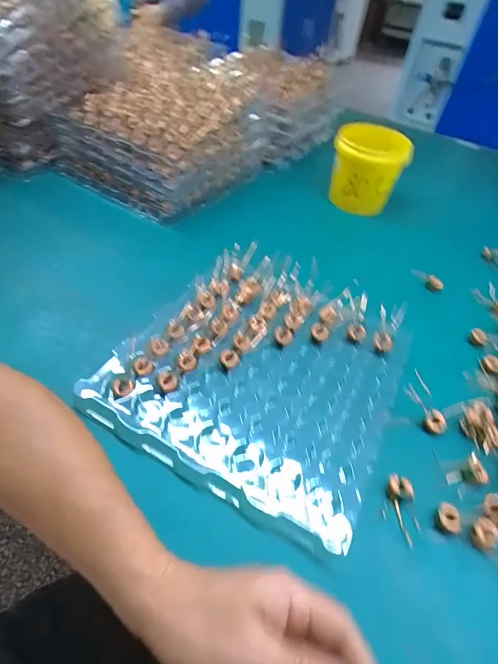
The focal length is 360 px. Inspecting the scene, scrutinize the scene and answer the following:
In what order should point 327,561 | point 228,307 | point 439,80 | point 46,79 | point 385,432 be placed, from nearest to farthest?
point 327,561 → point 385,432 → point 228,307 → point 46,79 → point 439,80

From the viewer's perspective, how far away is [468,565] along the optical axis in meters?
0.298

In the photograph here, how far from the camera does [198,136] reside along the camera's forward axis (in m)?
0.584

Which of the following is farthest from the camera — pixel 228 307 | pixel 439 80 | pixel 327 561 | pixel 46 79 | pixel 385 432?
pixel 439 80

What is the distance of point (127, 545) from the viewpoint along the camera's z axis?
235 millimetres

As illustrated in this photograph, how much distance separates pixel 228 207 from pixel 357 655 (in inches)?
25.91

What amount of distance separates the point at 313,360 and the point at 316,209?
52.8 centimetres

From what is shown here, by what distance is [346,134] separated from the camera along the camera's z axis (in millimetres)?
629

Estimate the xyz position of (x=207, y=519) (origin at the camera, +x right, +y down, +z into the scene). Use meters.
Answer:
(-0.037, 0.167, 0.322)

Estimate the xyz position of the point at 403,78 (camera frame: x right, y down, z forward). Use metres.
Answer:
(0.886, -1.456, 2.079)

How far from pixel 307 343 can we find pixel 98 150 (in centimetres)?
50.0

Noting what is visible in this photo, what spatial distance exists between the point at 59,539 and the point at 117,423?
114 mm

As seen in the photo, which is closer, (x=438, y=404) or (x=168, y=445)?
(x=168, y=445)

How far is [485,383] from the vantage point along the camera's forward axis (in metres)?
0.423

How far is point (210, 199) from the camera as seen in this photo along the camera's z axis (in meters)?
0.669

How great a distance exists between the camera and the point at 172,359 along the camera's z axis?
0.401m

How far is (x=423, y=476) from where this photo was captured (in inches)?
13.63

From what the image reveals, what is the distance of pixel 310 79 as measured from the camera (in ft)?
2.583

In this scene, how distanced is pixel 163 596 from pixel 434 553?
0.740 ft

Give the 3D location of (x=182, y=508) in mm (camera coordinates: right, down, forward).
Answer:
(-61, 161, 330)

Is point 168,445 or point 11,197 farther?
point 11,197

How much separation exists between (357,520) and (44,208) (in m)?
0.679
